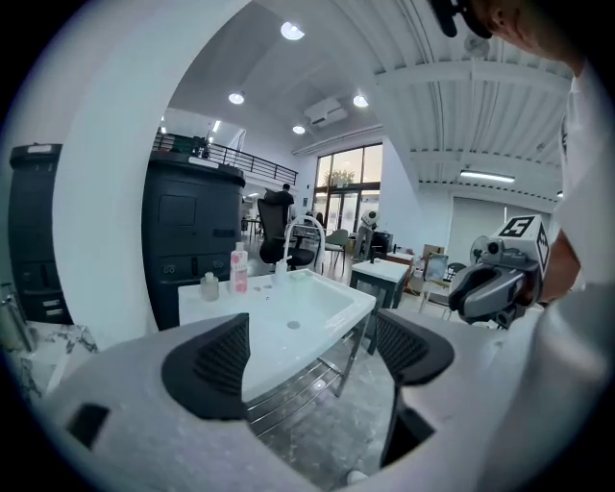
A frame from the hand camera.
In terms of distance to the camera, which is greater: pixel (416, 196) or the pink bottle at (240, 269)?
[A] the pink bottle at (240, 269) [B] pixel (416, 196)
[B]
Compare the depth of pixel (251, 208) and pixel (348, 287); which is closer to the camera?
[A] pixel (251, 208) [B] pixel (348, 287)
[B]
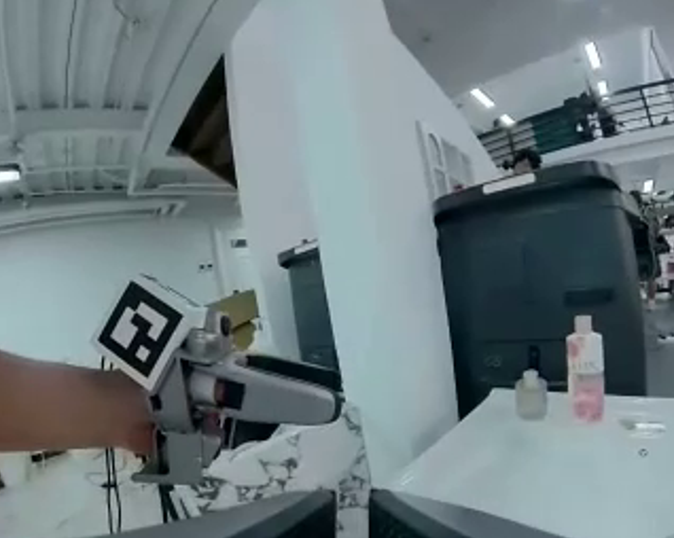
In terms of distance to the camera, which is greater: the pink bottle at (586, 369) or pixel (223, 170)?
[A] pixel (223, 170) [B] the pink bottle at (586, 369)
[A]
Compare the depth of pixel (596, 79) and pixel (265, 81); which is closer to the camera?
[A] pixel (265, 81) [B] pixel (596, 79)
[A]
